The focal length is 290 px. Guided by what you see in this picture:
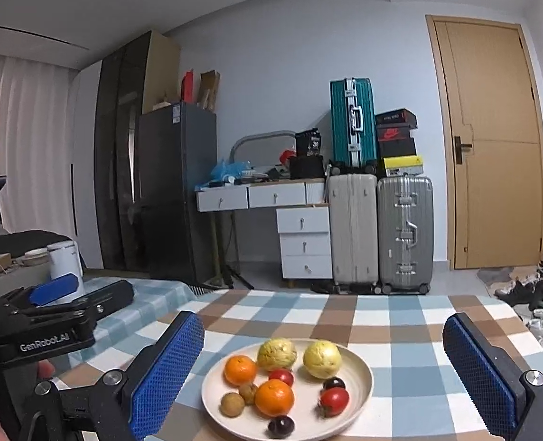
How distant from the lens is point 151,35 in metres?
2.43

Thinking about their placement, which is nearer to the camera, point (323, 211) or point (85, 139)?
point (323, 211)

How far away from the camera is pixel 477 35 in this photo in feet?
6.05

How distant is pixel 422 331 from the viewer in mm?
412

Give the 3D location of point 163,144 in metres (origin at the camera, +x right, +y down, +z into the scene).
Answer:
(-0.947, -0.656, 2.338)

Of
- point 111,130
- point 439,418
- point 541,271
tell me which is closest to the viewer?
point 439,418

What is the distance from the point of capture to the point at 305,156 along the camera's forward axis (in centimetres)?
200.5

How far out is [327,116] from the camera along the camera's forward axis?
241.1 centimetres

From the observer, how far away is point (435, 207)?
219.3 centimetres

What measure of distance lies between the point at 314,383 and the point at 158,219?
2378 mm

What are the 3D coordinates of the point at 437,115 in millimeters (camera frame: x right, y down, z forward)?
(1393, -943, 2091)

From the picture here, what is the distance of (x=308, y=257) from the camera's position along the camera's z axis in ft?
6.64

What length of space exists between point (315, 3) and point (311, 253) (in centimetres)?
247.3

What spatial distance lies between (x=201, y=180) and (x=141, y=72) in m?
1.39

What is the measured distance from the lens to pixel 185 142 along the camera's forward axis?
228.2 cm

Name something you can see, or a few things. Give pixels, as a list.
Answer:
- cream plate [358, 401]

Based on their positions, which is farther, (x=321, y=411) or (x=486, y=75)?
(x=486, y=75)

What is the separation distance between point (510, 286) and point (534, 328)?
0.77 m
